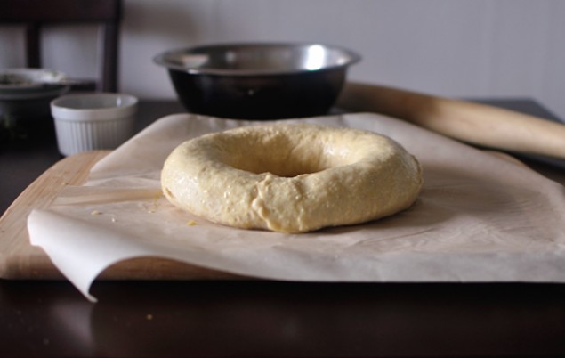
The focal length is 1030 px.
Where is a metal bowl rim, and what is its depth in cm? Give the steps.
Location: (253, 72)
Opposite edges: (155, 61), (359, 56)
Apparent size = √((359 − 155)² + (61 − 56)²) = 204 px
True size ≈ 26.1 cm
Distance from the camera = focal length × true size / apparent size = 1030 × 26.1 / 204 = 131.8 cm
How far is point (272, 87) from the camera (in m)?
1.236
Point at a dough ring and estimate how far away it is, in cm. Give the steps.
Location: (291, 177)
Opposite edges: (161, 177), (421, 177)
Apparent size = 421 − 161 = 260 px
True size ≈ 25.6 cm
Distance from the camera = focal length × true size / apparent size = 1030 × 25.6 / 260 = 101.4 cm
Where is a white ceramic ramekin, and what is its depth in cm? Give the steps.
Location: (92, 121)
Opposite edges: (55, 127), (134, 113)
Apparent size = √((134 − 55)² + (127 − 113)²) = 80 px
True size ≈ 9.7 cm
Distance from the camera = focal length × true size / apparent size = 1030 × 9.7 / 80 = 124.9 cm
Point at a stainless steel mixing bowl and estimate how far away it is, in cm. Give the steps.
Location: (259, 78)
Opposite edges: (172, 78), (344, 78)
Apparent size = 344 − 172 = 172 px
True size ≈ 21.1 cm
Distance from the camera = focal length × true size / apparent size = 1030 × 21.1 / 172 = 126.4 cm
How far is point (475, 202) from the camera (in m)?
1.067
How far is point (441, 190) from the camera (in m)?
1.099
